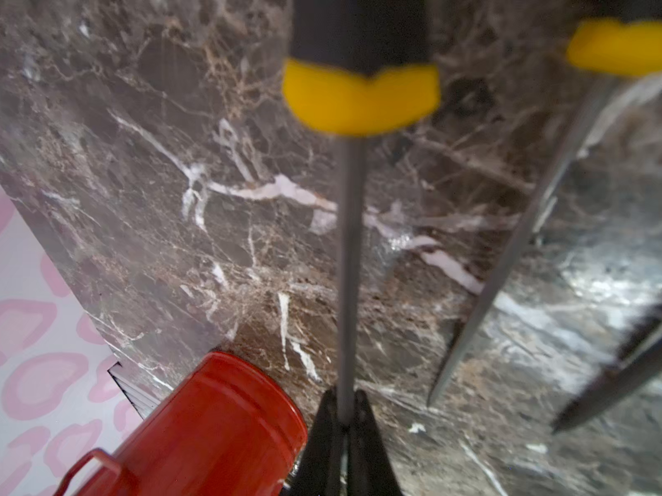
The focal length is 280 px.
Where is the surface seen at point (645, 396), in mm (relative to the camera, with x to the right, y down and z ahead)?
(86, 38, 71)

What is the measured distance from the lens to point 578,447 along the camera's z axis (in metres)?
0.089

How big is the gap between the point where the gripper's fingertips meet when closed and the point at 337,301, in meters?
0.034

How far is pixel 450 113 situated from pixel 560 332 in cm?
6.4

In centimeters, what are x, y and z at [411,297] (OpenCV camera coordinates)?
(2.7, 1.6, 9.3)

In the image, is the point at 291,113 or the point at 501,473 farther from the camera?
the point at 501,473

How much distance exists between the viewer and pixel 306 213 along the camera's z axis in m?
0.097

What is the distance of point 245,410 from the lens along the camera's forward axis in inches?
6.23

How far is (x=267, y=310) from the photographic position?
0.139 metres

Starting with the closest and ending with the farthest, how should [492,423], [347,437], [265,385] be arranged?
[347,437] < [492,423] < [265,385]

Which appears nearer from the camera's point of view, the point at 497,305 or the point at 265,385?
the point at 497,305

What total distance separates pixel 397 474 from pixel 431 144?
171 mm

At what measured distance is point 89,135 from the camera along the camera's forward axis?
138 mm

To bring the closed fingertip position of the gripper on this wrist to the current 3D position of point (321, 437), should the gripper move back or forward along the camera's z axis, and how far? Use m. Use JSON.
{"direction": "back", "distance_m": 0.025}

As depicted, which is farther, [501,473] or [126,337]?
[126,337]

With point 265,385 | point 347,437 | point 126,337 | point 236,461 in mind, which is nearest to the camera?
point 347,437

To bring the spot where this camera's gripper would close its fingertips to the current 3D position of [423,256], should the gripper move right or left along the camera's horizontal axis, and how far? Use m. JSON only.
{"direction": "right", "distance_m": 0.023}

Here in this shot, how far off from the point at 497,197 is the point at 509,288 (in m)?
0.026

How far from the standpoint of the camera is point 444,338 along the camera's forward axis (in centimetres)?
9.5

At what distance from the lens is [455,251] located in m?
0.078

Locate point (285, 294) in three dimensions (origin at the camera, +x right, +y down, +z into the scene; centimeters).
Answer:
(-2.0, 1.9, 12.6)

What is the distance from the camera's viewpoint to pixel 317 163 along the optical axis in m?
0.086

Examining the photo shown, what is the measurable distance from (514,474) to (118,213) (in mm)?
227

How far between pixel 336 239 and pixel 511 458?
10.8 centimetres

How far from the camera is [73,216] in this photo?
19.4 centimetres

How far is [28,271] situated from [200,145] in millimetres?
327

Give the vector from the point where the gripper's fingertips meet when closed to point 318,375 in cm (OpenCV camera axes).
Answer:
(-1.1, 1.2, 5.0)
